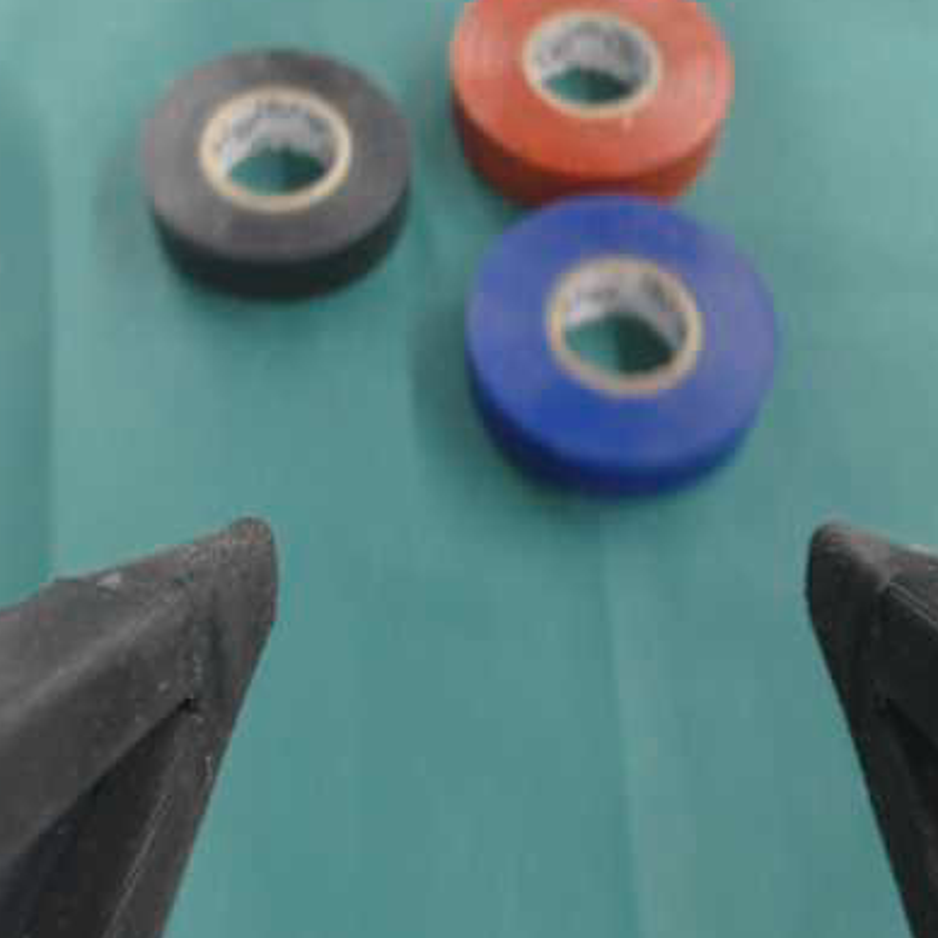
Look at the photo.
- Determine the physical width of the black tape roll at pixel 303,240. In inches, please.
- 2.6 in
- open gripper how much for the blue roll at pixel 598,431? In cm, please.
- 7.3 cm
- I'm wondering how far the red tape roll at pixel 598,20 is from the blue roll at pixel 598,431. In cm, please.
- 12.9 cm
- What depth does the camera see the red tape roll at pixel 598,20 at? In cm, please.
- 41.3 cm
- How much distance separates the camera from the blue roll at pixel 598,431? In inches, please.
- 13.8 in
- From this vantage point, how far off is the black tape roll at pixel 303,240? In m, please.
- 0.370 m
